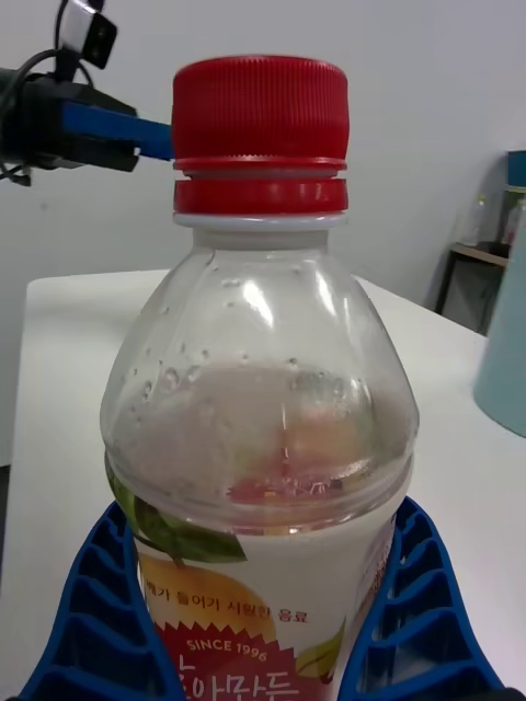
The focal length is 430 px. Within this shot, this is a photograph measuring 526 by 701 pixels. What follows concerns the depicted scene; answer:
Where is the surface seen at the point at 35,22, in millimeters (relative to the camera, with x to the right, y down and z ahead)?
(-510, -760, 975)

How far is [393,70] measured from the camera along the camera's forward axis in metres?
1.415

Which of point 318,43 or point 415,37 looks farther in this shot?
point 415,37

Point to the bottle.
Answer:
[261,416]

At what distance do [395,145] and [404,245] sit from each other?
0.396 m

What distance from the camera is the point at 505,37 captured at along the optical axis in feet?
5.040

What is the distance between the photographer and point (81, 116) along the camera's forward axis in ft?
1.213

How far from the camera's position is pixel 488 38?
1.509 meters

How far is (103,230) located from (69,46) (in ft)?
2.940

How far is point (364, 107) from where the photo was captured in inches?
56.17

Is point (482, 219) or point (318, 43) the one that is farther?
point (482, 219)

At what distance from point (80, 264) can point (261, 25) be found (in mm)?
844

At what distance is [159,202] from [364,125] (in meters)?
0.755

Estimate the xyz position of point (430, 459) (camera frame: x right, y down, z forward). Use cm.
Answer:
(14.6, 9.0, 36.6)

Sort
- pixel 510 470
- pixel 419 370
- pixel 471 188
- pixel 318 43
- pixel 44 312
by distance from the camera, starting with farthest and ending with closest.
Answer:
pixel 471 188
pixel 318 43
pixel 44 312
pixel 419 370
pixel 510 470

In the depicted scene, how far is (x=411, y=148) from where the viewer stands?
1.570 metres

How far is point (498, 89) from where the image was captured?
161.0 cm

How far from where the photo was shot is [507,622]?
0.239 m
